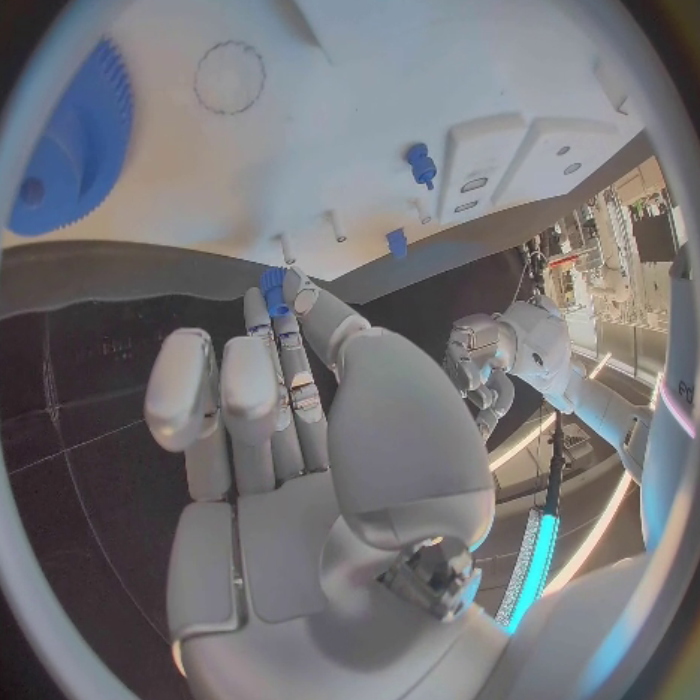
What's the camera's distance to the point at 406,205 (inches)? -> about 6.4 inches
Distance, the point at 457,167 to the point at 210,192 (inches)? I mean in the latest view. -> about 6.1 inches
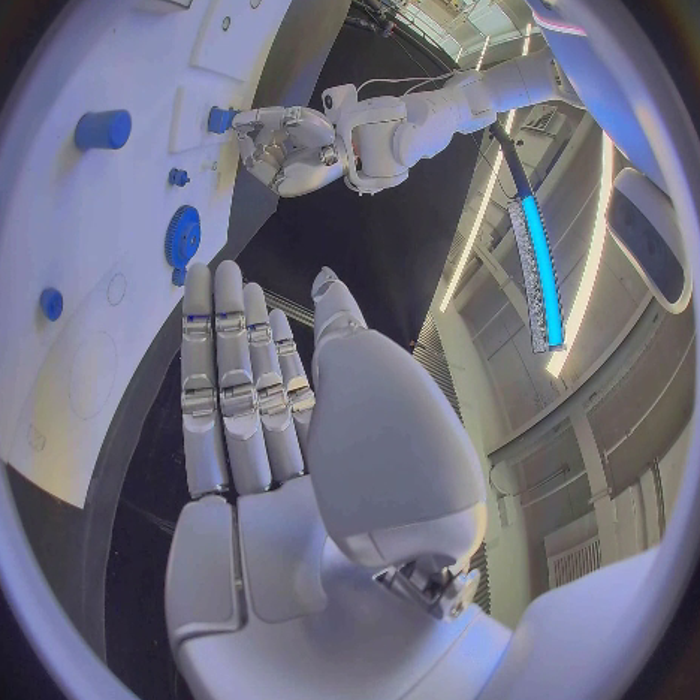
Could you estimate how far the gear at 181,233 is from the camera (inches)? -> about 6.5 inches
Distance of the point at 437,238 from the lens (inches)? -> about 47.8 inches
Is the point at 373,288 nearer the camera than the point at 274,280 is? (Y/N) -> N
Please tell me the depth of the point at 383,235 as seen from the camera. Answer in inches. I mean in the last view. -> about 43.5 inches
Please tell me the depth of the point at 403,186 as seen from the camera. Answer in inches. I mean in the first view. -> about 5.3 inches
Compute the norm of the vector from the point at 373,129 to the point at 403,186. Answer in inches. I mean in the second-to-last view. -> about 2.5 inches
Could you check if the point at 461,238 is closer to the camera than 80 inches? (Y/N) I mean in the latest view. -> N
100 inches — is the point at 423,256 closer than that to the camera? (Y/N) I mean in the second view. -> Y
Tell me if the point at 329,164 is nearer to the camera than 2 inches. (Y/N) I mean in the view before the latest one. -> N
